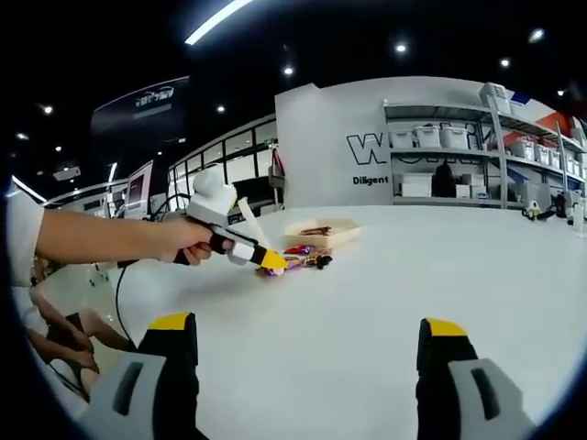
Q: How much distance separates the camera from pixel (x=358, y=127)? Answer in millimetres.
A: 2391 mm
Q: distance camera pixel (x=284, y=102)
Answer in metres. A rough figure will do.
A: 2.60 m
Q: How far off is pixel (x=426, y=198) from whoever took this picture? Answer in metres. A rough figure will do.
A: 1.80 m
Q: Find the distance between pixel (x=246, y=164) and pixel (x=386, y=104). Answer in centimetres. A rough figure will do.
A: 302 cm
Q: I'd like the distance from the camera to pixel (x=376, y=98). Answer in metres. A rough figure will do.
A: 2.14 m
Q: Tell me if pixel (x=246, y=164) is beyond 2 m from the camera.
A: yep
